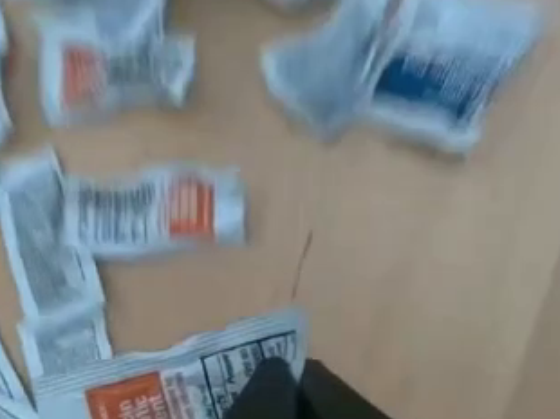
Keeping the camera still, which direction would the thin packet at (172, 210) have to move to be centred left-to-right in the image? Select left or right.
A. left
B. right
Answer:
B.
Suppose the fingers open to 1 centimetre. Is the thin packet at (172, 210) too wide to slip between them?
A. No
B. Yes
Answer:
B.
